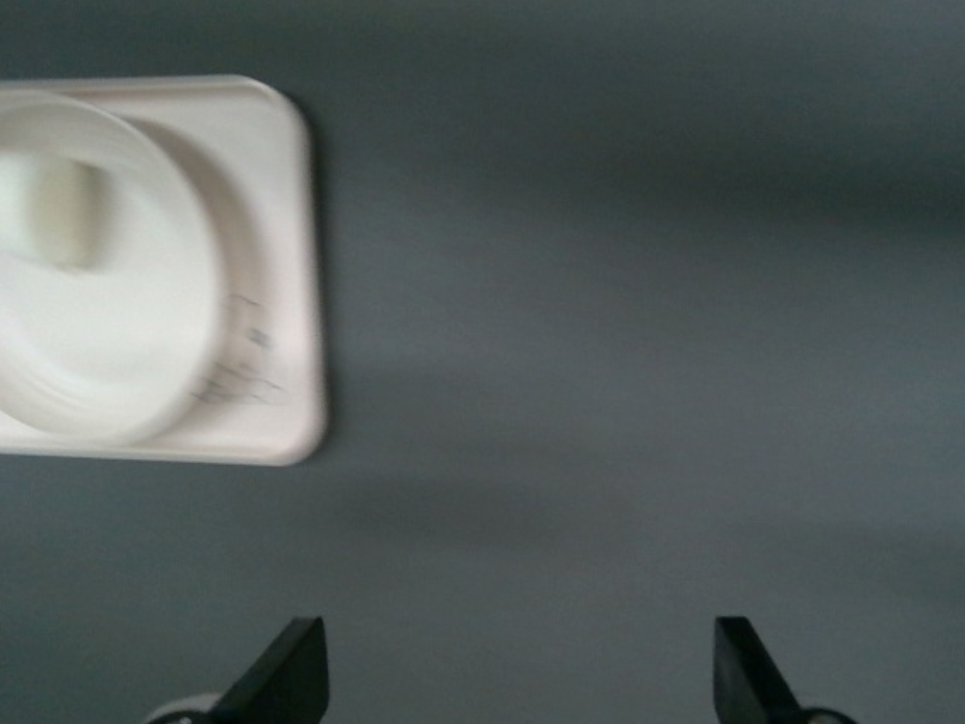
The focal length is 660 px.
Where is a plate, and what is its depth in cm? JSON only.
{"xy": [108, 340], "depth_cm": 41.0}
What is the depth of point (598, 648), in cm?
41.3
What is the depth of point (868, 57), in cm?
33.0
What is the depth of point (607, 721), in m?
0.423
